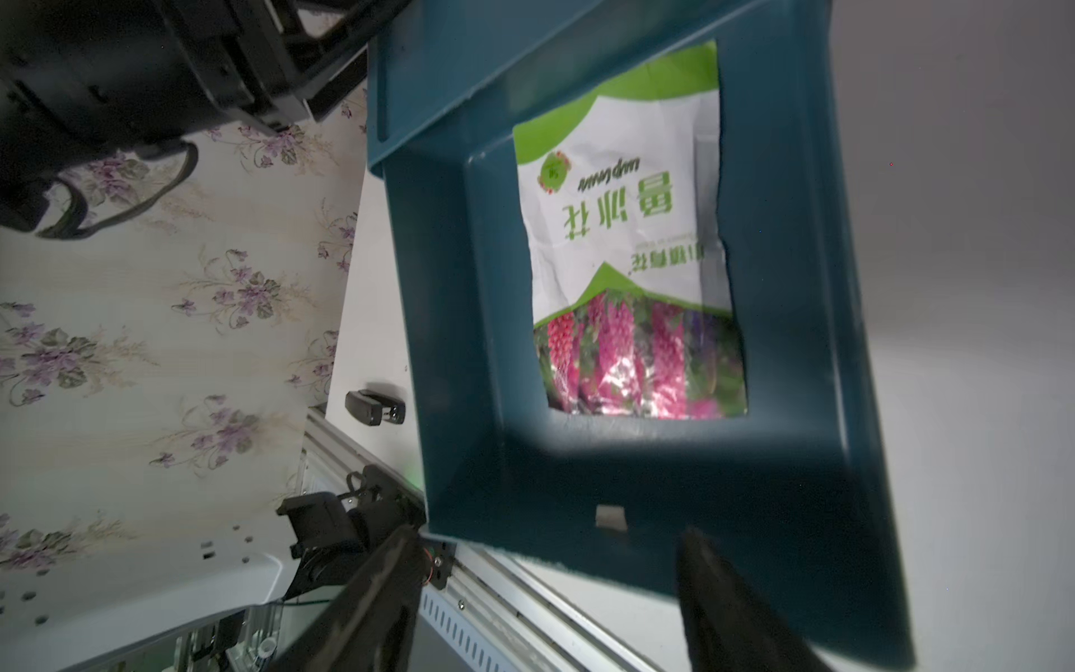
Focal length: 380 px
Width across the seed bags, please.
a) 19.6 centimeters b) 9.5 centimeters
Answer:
b)
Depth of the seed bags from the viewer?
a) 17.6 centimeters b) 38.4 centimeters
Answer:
a)
